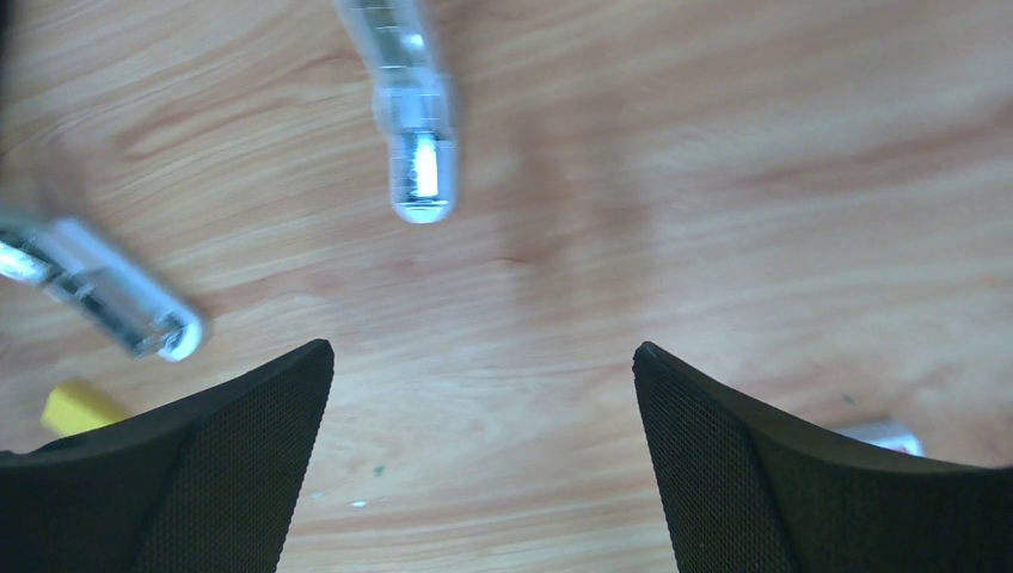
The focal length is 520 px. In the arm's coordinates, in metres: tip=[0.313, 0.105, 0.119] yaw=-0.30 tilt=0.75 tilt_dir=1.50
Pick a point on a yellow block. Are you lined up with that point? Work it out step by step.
Yellow block: at (79, 411)
Going straight down, the gripper lands at: (533, 294)
Gap right in the picture ≈ -0.262 m
Gap up in the picture ≈ -0.076 m
Picture right, in the arm's axes = (cos(yaw), sin(yaw)) = (cos(-0.30), sin(-0.30)) = (0.955, -0.296)
Picture up, in the arm's axes = (-sin(yaw), cos(yaw)) = (0.296, 0.955)
Move = gap right × picture right + gap up × picture up = -0.262 × (0.955, -0.296) + (-0.076) × (0.296, 0.955) = (-0.273, 0.005) m
Goal = tip + move = (0.313, 0.105) + (-0.273, 0.005) = (0.040, 0.110) m
Length of the move = √((-0.273)² + 0.005²) = 0.273 m
Lined up (within 0.02 m)? 0.273 ≥ 0.02, so no
